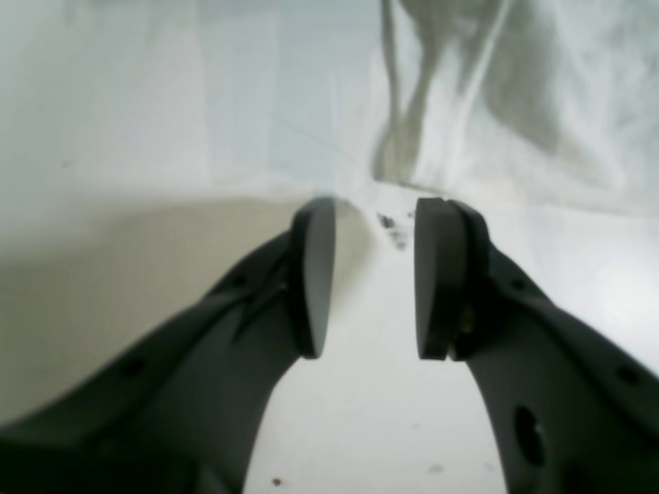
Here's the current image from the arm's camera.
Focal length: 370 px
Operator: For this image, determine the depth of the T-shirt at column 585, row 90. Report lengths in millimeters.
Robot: 140
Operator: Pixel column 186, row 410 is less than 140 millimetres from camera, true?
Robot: yes
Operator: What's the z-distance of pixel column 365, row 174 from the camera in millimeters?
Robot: 138
